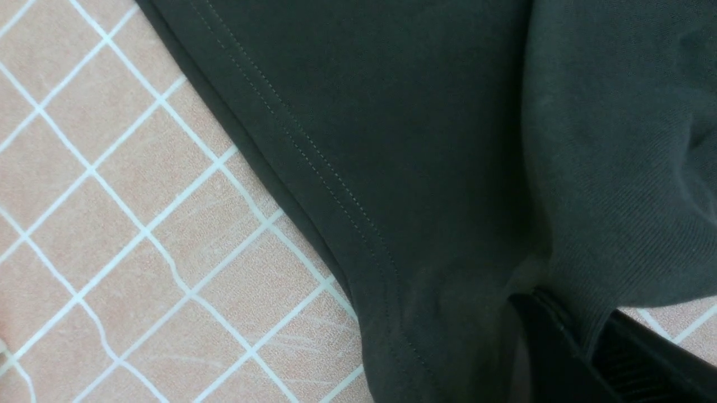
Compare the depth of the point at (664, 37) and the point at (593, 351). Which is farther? the point at (664, 37)
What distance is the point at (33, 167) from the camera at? 24.4 cm
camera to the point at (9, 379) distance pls 25.0 cm
